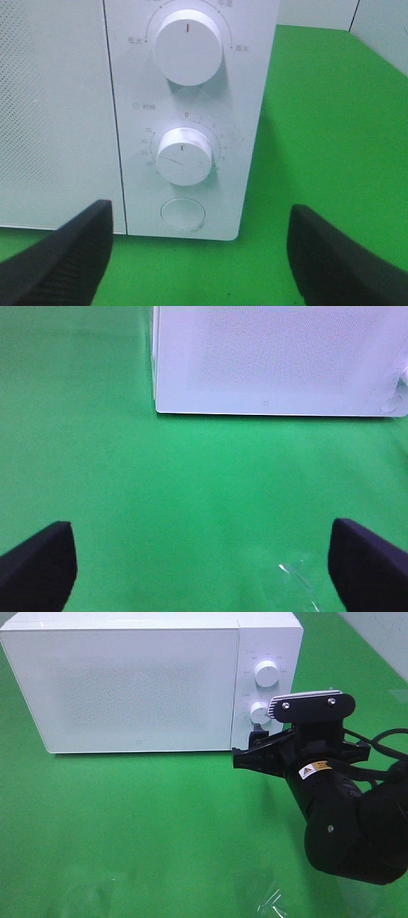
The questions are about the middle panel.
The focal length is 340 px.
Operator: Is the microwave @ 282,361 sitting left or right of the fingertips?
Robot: Right.
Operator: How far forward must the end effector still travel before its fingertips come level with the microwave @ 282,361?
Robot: 36.2 centimetres.
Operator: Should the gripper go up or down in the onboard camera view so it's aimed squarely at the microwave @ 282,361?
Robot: Up.
